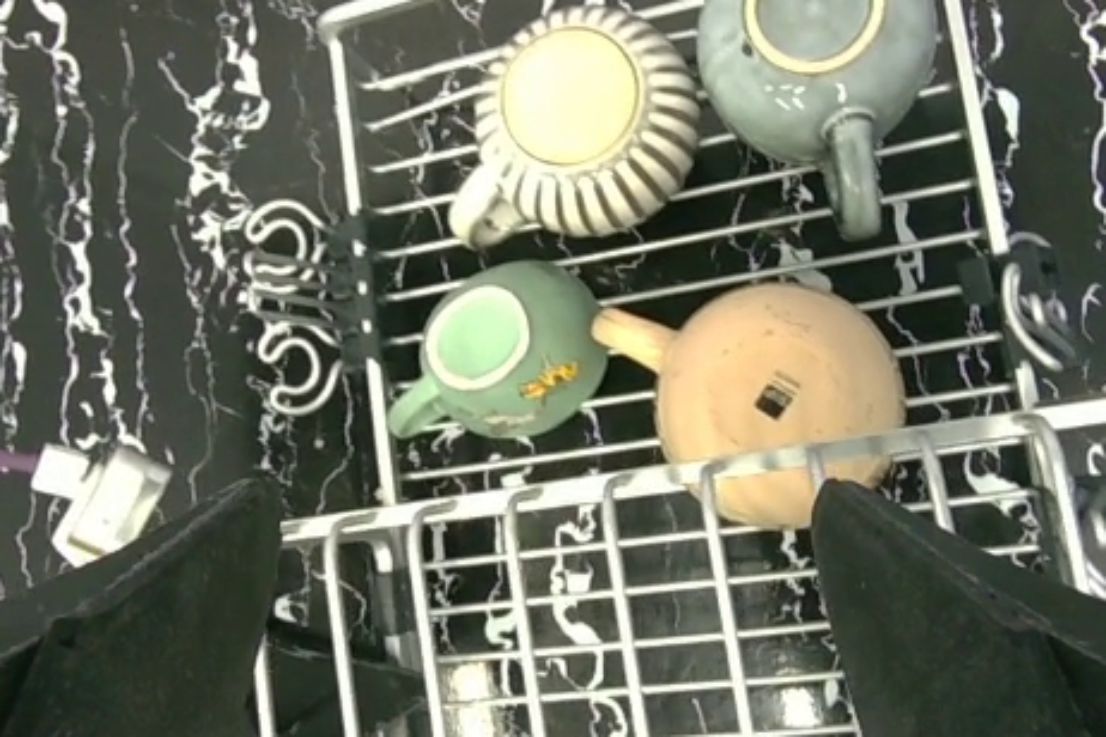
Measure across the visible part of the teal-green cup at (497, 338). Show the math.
Actual size ≈ 7.8 cm
Opposite edges: (497, 266), (497, 436)
Size in pixels = 436 - 266 = 170 px
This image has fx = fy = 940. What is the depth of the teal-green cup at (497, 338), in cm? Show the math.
Depth = focal length · actual size / size in pixels = 940 · 7.8 / 170 = 43.1 cm
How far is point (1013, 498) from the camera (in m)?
0.450
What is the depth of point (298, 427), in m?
0.552
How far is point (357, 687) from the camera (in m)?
0.412
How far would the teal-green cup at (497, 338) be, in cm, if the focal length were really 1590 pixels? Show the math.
Depth = focal length · actual size / size in pixels = 1590 · 7.8 / 170 = 73.0 cm
